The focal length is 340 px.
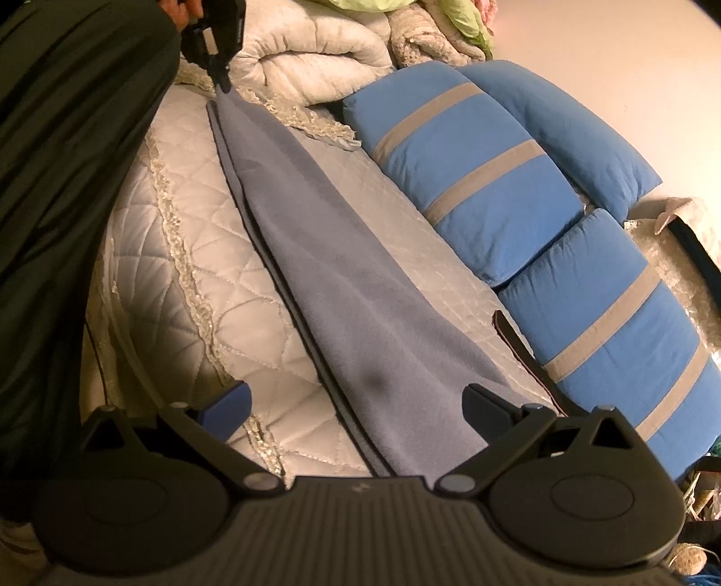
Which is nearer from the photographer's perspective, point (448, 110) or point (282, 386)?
point (282, 386)

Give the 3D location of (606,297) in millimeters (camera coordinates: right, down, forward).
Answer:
(469, -12, 504)

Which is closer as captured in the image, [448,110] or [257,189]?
[257,189]

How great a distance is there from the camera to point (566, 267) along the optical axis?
0.552 meters

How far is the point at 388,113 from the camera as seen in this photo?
69.9 centimetres

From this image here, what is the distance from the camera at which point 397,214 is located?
1.953 feet

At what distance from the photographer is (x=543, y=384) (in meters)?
0.478

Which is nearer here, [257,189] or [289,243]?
[289,243]

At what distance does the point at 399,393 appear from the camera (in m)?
0.201

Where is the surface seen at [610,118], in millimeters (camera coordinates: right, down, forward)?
(797, -586, 702)

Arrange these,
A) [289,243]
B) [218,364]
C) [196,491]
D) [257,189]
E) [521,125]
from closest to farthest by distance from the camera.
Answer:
[196,491], [218,364], [289,243], [257,189], [521,125]

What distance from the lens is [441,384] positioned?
23.8cm

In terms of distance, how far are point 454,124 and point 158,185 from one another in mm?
647

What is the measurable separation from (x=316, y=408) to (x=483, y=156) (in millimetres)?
653

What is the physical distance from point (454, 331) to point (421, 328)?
42 mm

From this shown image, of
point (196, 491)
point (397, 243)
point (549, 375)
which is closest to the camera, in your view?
point (196, 491)

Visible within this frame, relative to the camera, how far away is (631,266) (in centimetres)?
49.6

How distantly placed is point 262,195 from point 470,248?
0.482 meters

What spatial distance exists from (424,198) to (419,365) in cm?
54.0

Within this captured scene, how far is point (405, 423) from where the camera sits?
19.2 centimetres

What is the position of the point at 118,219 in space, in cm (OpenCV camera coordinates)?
(-20.7, -7.3, 22.8)

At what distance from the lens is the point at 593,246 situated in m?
0.535

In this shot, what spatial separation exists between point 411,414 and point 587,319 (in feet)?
1.660
